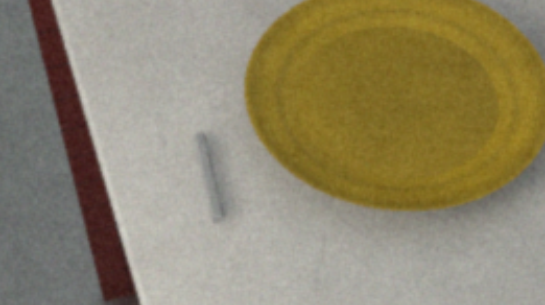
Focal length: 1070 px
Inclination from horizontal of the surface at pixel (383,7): 21 degrees
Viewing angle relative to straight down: 39 degrees
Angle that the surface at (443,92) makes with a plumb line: 90 degrees
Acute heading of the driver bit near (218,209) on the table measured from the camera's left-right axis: 78 degrees
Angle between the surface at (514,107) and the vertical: 69 degrees
